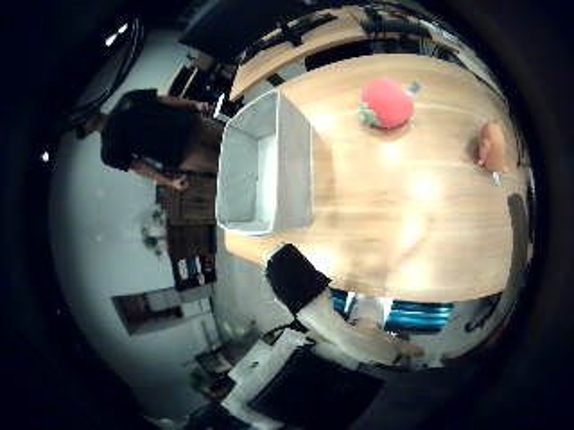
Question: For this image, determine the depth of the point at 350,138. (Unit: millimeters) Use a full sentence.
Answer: The camera sees the point at 350,138 at a depth of 306 millimeters.

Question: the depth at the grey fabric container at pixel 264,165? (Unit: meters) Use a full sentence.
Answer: Relative to the camera, the grey fabric container at pixel 264,165 sits at a depth of 0.469 meters.

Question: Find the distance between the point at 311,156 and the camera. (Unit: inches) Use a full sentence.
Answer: Seen from the camera, the point at 311,156 lies at a depth of 14.5 inches.

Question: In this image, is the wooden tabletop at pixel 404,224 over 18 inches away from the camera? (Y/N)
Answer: N.

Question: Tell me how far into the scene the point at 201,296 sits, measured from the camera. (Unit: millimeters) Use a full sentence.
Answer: The camera is separated from the point at 201,296 by 2152 millimeters.

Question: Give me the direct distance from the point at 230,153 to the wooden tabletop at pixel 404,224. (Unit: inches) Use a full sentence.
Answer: distance from the point at 230,153 to the wooden tabletop at pixel 404,224 is roughly 20.3 inches

